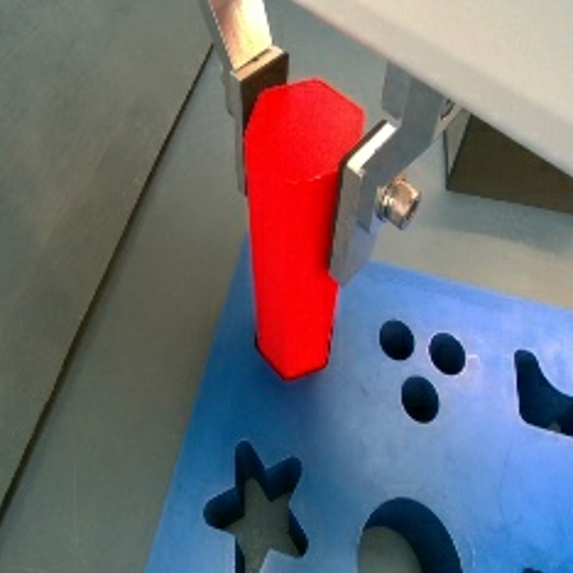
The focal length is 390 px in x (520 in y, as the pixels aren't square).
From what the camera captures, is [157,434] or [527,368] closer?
[527,368]

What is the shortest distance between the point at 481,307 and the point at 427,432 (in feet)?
0.218

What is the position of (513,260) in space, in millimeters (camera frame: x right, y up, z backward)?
(170, 14, -290)

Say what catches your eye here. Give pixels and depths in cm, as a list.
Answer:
- star (255, 503): 20.7 cm
- blue block (459, 490): 16.9 cm
- rod (297, 221): 12.4 cm

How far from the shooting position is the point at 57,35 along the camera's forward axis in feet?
0.864

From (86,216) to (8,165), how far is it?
0.051 m

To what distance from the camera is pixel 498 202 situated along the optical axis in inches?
12.46

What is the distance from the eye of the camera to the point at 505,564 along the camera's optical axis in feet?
0.513

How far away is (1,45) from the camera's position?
23.2 cm

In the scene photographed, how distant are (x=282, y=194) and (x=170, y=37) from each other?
0.998ft

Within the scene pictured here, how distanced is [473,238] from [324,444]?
0.195 meters

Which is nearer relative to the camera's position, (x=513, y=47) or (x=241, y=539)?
(x=513, y=47)

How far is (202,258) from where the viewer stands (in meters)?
0.285

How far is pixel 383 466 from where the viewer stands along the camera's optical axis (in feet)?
0.566

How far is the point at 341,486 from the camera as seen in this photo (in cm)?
16.9

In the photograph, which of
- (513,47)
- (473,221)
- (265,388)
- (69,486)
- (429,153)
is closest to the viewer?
(513,47)

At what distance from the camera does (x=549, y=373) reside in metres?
0.195

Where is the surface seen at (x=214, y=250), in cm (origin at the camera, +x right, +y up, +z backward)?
(-5.4, 2.0, -28.9)
